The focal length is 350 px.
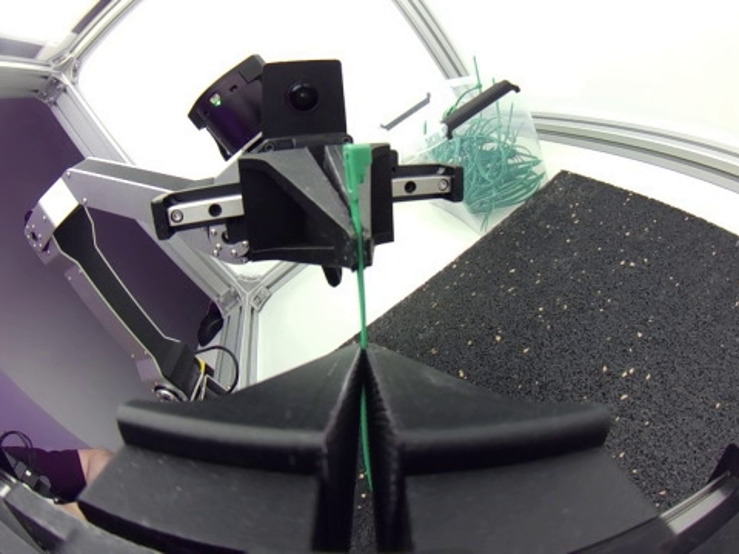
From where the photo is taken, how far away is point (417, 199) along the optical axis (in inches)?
7.22

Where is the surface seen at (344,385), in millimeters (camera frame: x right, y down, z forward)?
(-5, 22, 68)

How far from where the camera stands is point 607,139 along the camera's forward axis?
1.329ft

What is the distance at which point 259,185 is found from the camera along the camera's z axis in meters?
0.14

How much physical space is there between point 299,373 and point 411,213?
0.62 metres

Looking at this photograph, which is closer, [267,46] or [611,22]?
[611,22]

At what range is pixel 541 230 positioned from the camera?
393 mm

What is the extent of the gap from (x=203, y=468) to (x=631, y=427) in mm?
271

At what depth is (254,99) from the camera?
20.8cm

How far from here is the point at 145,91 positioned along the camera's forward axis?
22.31 inches

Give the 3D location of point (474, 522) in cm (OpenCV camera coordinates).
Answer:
(1.2, 2.7, 3.1)

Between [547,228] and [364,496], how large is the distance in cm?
36.1

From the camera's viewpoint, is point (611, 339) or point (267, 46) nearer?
point (611, 339)

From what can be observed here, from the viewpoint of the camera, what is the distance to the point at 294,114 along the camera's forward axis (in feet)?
0.55

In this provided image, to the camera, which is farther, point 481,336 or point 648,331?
point 481,336

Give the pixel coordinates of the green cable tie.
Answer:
(362, 311)

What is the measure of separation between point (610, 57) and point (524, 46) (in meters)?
0.18

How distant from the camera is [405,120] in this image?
2.001ft
